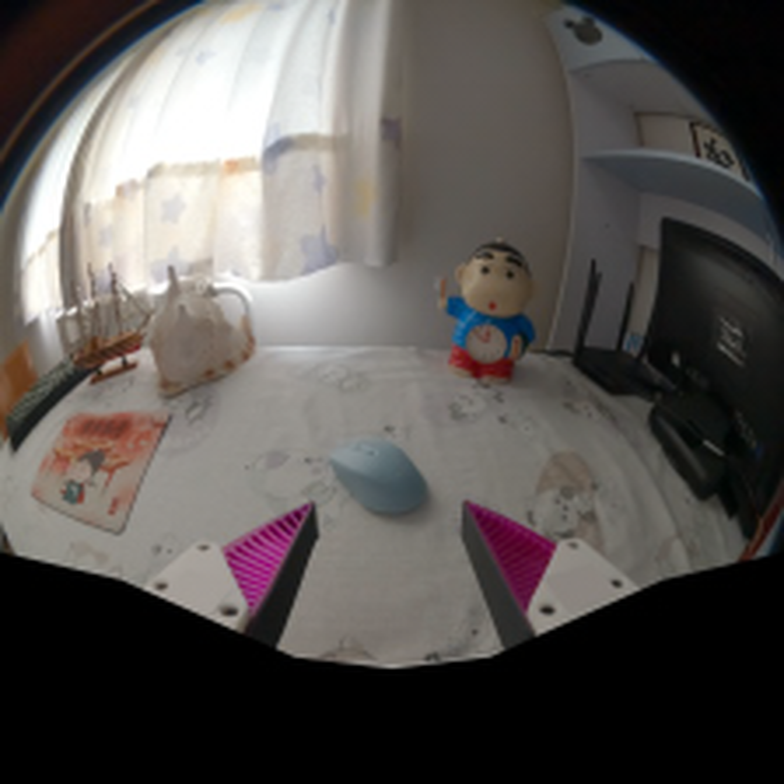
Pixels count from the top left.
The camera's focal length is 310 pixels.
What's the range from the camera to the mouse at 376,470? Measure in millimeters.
266 mm
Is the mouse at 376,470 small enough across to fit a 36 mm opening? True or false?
False
